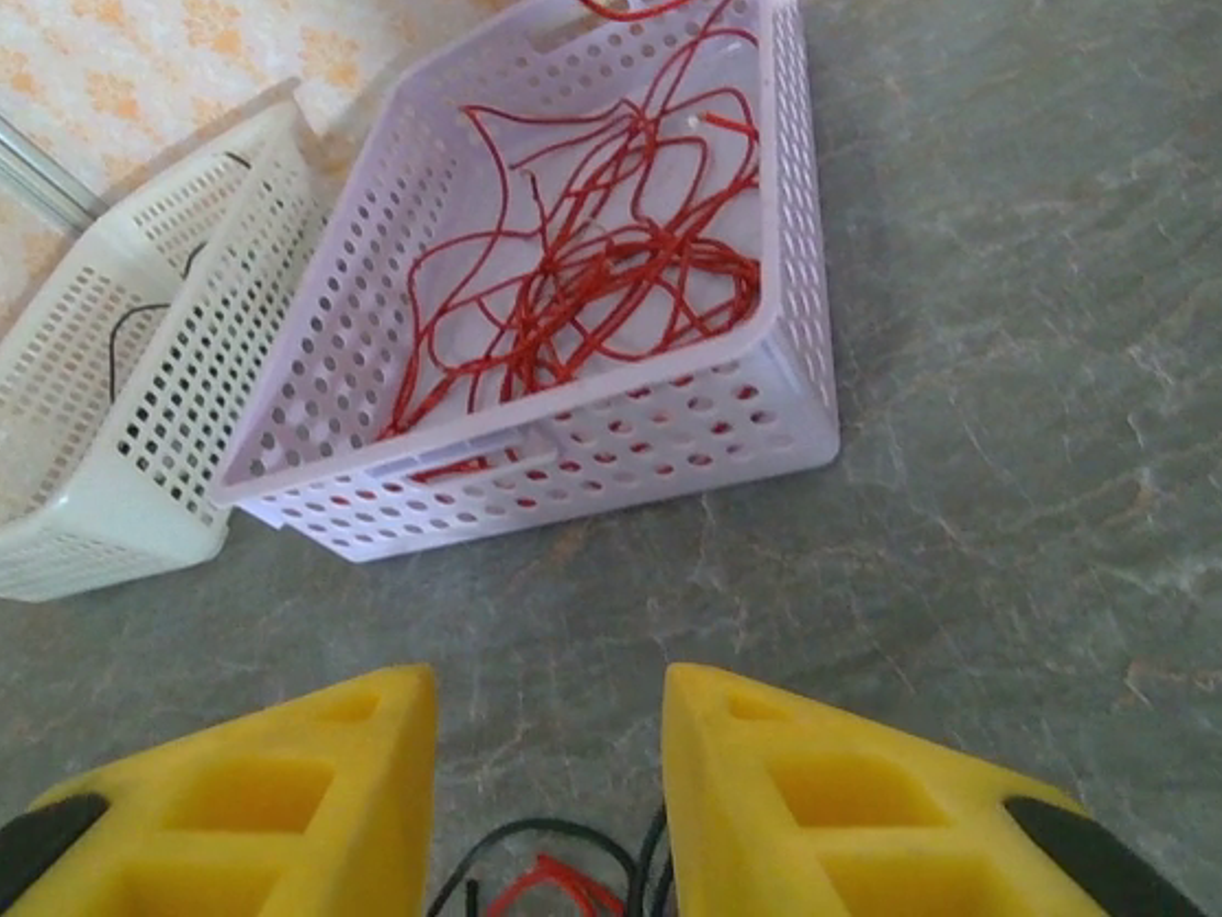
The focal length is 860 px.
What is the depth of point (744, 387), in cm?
26.5
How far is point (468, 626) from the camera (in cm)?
34.8
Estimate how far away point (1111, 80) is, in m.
0.33
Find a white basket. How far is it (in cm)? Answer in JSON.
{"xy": [1, 490], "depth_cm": 58.9}
